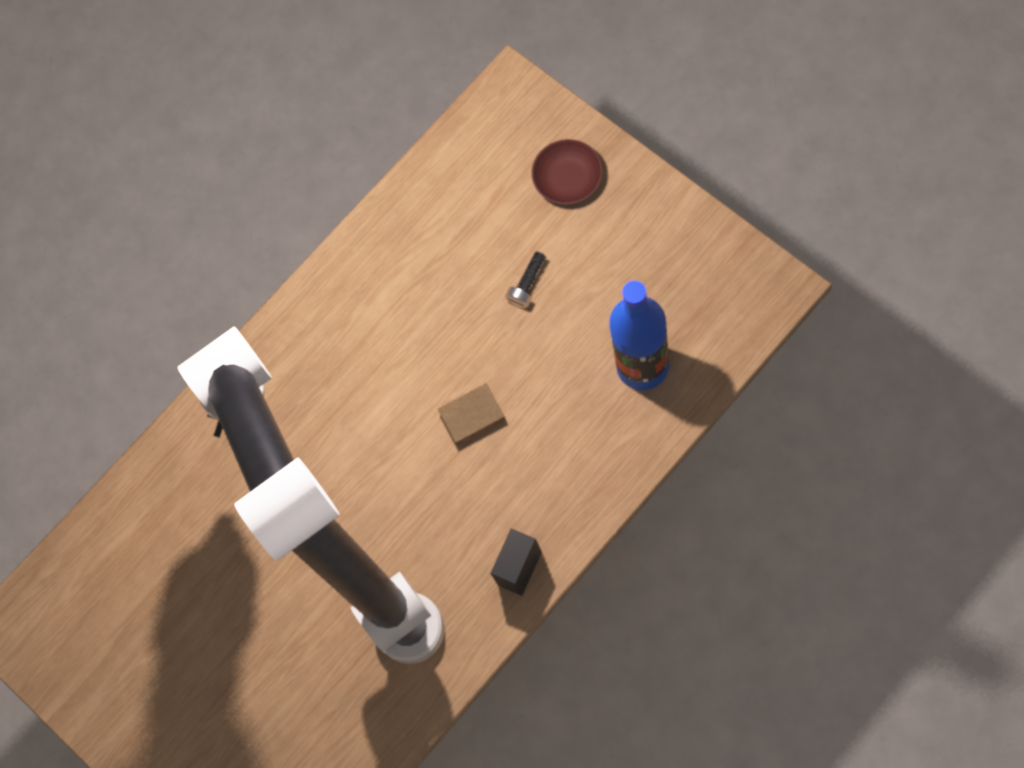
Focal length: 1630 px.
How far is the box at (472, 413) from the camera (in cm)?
237.1
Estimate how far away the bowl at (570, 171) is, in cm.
244.5
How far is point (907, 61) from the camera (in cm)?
333.3
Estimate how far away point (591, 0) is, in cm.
345.7
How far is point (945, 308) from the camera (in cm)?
316.7
